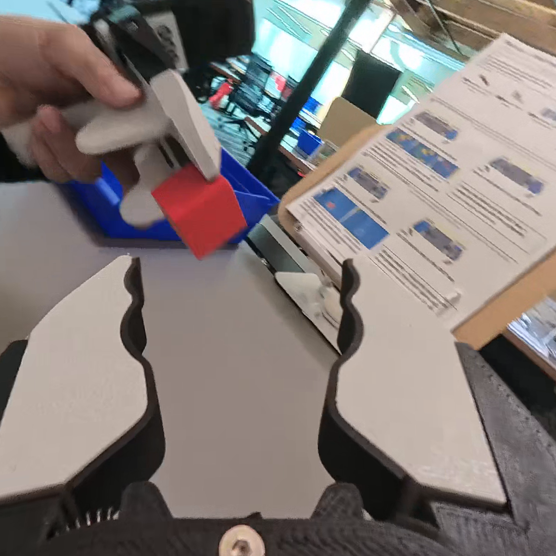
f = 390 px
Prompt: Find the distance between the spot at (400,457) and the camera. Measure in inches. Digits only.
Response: 2.6

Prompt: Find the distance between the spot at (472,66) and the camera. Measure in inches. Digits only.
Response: 24.9

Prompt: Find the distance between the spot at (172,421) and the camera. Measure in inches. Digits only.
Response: 12.3

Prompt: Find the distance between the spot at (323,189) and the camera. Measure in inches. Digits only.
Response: 23.9

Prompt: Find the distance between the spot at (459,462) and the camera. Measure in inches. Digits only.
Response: 2.7

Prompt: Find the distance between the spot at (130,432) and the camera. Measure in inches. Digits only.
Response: 2.6

